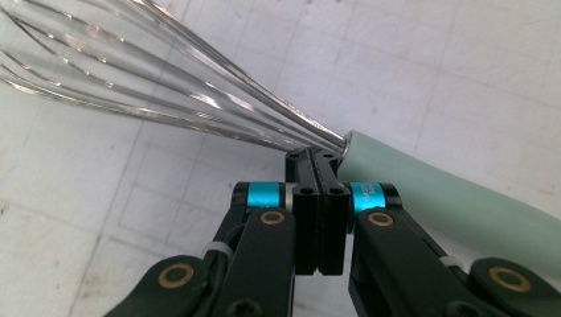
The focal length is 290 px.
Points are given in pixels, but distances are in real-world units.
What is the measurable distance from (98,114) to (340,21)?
0.408 ft

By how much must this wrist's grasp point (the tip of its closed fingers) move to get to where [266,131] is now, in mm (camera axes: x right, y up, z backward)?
(-16, 20, -21)

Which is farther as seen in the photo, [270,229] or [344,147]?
[344,147]

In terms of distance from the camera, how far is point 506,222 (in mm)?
102

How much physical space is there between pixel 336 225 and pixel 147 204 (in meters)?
0.095

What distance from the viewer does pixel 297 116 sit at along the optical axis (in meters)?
0.135

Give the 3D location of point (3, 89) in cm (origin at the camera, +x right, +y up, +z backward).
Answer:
(-13.4, 3.4, -13.8)

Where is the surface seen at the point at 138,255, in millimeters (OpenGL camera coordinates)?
(-65, -44, -130)

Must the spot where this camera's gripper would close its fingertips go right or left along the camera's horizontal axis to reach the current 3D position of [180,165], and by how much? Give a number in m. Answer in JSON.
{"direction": "left", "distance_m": 0.056}

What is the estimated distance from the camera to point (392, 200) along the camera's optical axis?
0.076m

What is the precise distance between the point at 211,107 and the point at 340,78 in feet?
0.206

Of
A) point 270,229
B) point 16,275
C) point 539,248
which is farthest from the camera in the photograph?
point 16,275

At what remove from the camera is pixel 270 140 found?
13.4cm

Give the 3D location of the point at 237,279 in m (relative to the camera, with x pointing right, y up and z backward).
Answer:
(-0.008, -0.021, -0.050)

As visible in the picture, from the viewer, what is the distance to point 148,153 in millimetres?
134

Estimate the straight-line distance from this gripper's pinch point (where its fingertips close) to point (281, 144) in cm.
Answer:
2.6

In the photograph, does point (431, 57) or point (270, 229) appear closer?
point (270, 229)

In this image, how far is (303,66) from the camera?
0.137 m

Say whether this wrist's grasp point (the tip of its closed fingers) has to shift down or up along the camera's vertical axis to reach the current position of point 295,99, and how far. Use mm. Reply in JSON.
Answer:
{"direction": "up", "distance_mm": 35}

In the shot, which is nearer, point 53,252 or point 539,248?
point 539,248

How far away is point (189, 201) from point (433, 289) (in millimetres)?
108

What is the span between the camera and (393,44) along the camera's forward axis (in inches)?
5.40

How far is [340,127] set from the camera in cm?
13.4

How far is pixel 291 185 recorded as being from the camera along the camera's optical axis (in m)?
0.083

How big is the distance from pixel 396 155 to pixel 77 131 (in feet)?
0.469

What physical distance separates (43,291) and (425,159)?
18.4 cm

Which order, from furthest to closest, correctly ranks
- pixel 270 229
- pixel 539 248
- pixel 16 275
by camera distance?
pixel 16 275 > pixel 539 248 > pixel 270 229
